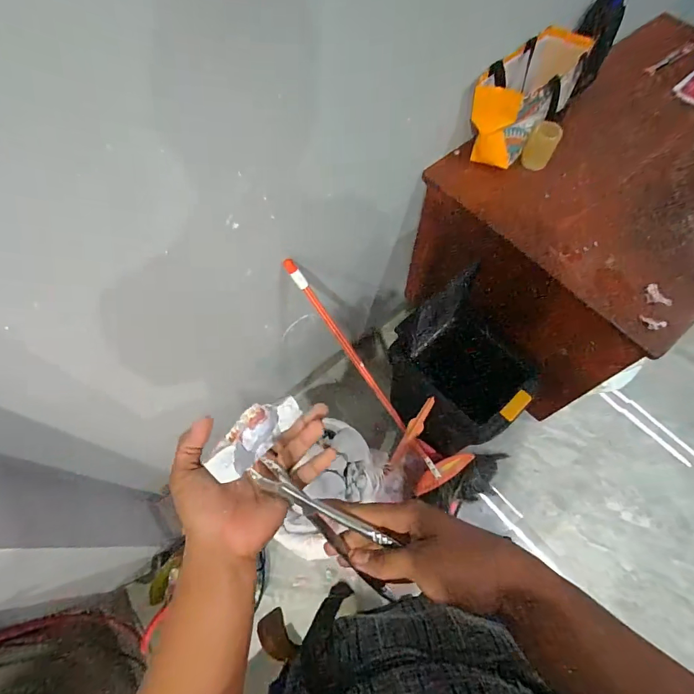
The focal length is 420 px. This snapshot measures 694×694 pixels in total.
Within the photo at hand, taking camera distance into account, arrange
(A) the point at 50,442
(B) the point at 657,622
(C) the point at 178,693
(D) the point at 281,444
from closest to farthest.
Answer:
(C) the point at 178,693 → (D) the point at 281,444 → (A) the point at 50,442 → (B) the point at 657,622

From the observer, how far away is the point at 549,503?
4.488ft

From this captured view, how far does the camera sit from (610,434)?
1.409 meters

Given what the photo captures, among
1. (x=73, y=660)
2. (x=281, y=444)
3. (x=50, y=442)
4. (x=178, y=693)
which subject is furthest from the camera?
(x=73, y=660)

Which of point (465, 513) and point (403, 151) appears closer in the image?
point (403, 151)

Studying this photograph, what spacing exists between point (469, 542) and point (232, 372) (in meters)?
0.830

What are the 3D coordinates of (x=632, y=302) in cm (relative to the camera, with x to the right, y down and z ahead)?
(59.2, -9.2, 86.8)

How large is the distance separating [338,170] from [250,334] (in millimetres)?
445

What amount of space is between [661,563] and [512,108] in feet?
4.473

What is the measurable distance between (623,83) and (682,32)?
0.611ft

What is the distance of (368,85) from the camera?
2.942 ft

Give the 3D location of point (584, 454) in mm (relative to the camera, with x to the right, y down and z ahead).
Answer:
(796, 360, 1402)

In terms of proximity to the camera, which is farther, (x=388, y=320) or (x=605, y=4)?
(x=388, y=320)

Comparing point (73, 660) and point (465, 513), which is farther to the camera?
point (465, 513)

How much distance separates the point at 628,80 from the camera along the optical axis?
3.977 feet

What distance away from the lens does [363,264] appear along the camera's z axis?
3.728 ft

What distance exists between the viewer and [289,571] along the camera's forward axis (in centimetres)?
126.9

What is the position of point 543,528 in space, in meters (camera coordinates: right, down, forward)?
(0.643, 0.596, 1.373)

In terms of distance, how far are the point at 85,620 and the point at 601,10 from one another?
5.992 ft

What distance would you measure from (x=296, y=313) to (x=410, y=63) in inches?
24.53

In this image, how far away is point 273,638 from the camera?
518mm

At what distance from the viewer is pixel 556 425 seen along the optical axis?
56.64 inches

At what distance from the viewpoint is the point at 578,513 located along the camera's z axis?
1.350m
